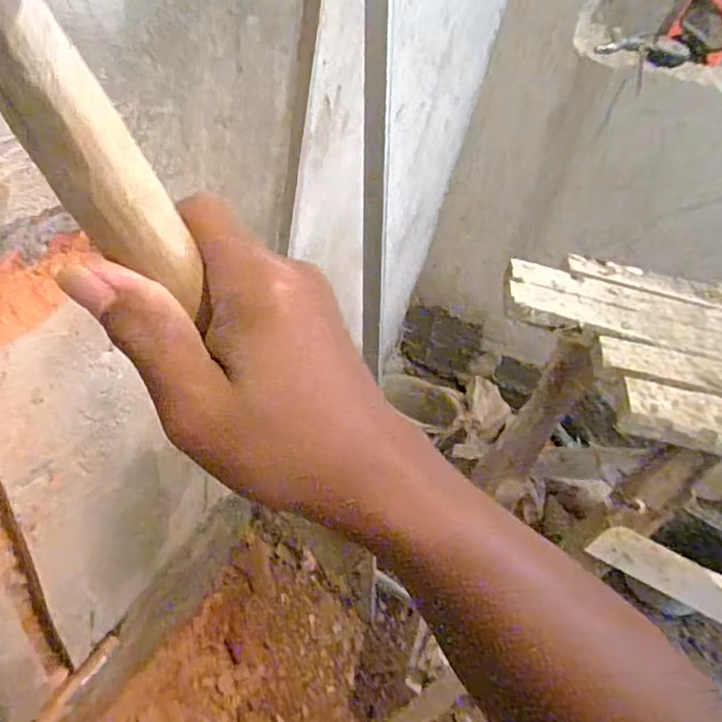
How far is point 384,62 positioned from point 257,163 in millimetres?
184

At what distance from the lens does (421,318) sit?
1.905 meters

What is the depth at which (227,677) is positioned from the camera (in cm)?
125.1

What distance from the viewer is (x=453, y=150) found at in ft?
4.793

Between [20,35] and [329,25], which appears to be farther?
[329,25]

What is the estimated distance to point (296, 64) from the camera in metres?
0.620

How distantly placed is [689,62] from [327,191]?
93.7 cm

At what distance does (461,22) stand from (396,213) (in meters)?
0.392

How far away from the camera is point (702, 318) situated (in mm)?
881

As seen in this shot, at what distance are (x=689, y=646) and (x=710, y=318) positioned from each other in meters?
0.932

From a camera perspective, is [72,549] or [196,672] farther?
[196,672]

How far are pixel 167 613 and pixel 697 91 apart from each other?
5.034ft

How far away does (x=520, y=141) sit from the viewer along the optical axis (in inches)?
57.68

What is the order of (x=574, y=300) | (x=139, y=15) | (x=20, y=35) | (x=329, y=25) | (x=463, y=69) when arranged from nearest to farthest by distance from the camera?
1. (x=20, y=35)
2. (x=139, y=15)
3. (x=329, y=25)
4. (x=574, y=300)
5. (x=463, y=69)

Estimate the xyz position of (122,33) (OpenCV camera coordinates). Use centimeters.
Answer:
(-18.4, -25.4, 38.6)

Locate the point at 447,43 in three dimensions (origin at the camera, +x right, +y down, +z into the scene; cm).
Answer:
(16.4, -61.4, 104.8)

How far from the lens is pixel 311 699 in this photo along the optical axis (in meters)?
1.300

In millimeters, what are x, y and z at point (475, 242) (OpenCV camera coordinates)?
(326, -360, 1700)

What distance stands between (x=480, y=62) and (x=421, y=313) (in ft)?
2.670

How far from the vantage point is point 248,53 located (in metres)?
0.535

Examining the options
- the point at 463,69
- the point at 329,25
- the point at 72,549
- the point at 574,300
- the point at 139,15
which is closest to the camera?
the point at 139,15

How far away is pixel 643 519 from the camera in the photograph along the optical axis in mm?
805

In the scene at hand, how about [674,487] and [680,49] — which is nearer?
[674,487]
